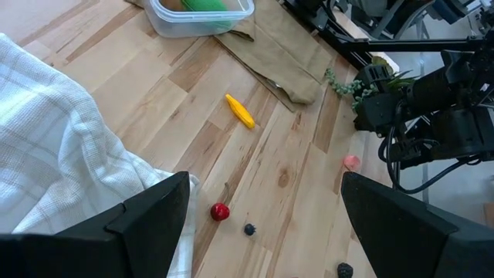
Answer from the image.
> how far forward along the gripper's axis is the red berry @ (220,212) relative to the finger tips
approx. 165 mm
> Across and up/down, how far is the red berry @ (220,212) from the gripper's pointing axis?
left by 46 mm, down by 134 mm
